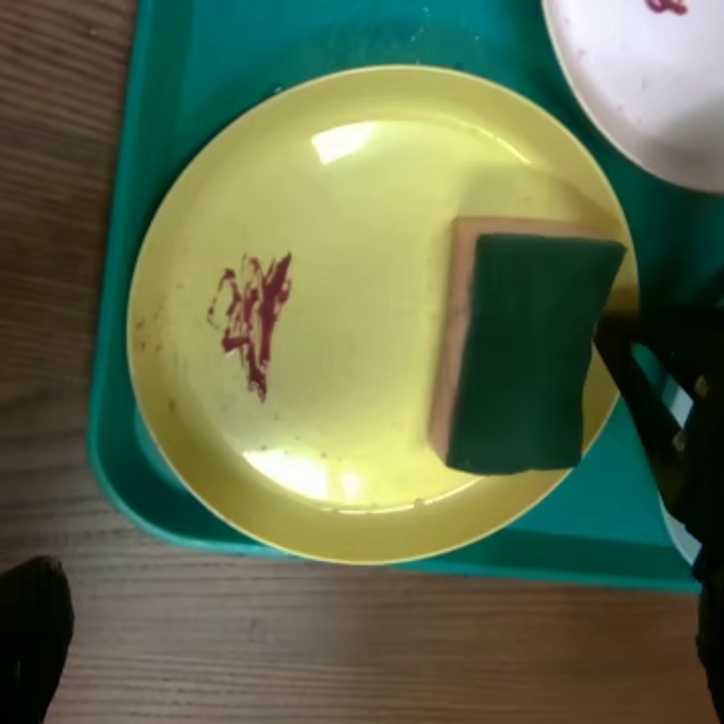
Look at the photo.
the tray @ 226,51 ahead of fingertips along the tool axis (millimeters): 164
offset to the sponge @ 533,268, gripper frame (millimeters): right 51, up 3, forward 144
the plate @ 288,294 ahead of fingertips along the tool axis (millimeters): 157
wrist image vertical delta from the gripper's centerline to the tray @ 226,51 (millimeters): up 70
